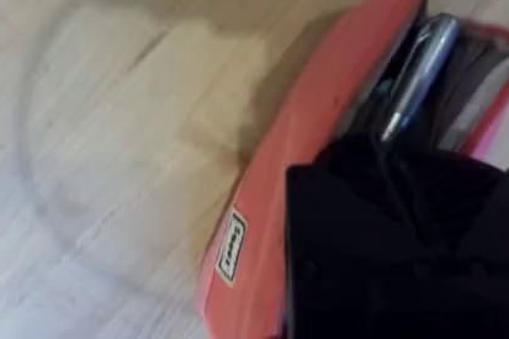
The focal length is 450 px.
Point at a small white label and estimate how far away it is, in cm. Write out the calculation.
Pixel: (237, 223)
Edge pixels: (223, 278), (239, 213)
Size in pixels = sqrt((239 - 223)**2 + (278 - 213)**2) = 67 px
True size ~ 3.4 cm
Distance from the camera = focal length * true size / size in pixels = 450 * 3.4 / 67 = 22.8 cm
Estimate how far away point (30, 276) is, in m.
0.265
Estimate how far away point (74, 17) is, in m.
0.256
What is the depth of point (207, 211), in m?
0.275
